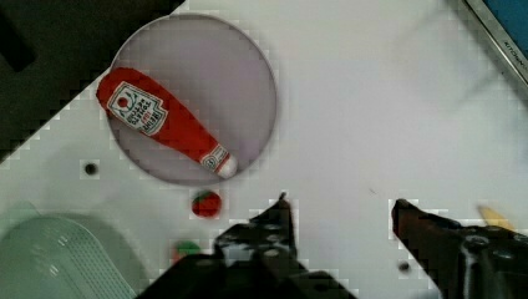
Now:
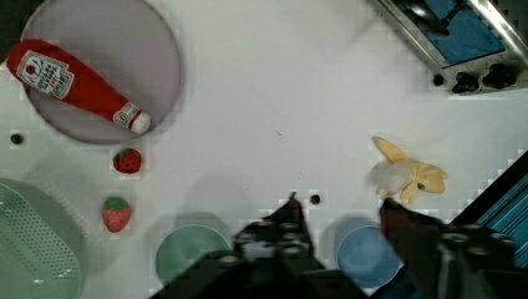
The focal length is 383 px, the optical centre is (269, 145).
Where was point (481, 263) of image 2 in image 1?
on the gripper
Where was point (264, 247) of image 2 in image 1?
on the gripper
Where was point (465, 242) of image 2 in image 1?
on the gripper
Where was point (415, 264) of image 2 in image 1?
on the gripper
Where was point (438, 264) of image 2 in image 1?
on the gripper
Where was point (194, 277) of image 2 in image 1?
on the gripper
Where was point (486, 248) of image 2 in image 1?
on the gripper
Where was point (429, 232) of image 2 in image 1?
on the gripper
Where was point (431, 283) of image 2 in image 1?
on the gripper
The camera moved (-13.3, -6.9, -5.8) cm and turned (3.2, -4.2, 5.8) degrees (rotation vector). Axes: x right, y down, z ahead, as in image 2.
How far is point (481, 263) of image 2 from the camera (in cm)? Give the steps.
In image 1: it moves with the camera, so can't triangulate
Depth ≈ 10.6 cm
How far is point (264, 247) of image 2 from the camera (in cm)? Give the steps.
In image 1: it moves with the camera, so can't triangulate
Depth ≈ 11.3 cm
